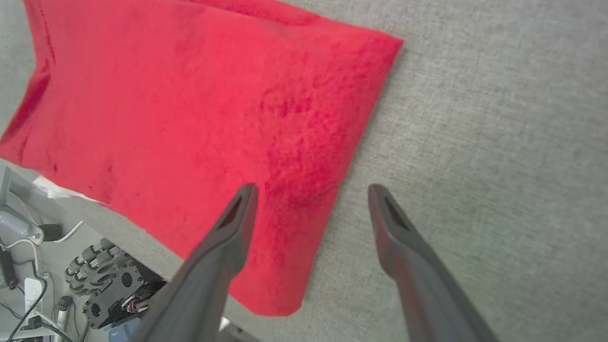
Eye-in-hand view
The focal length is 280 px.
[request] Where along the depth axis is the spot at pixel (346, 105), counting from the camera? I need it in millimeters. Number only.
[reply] 126
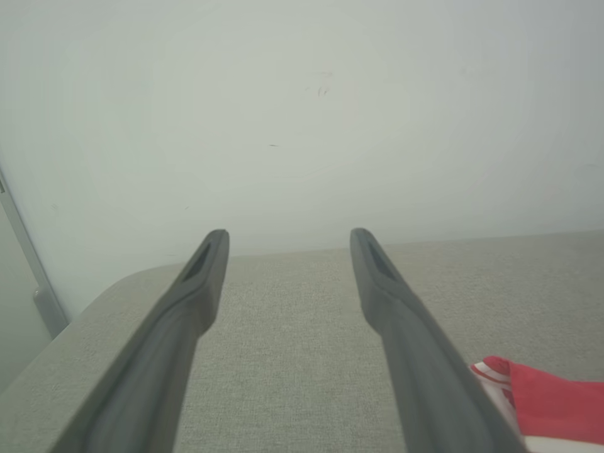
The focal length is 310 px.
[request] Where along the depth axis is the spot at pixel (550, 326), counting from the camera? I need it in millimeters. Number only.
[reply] 298
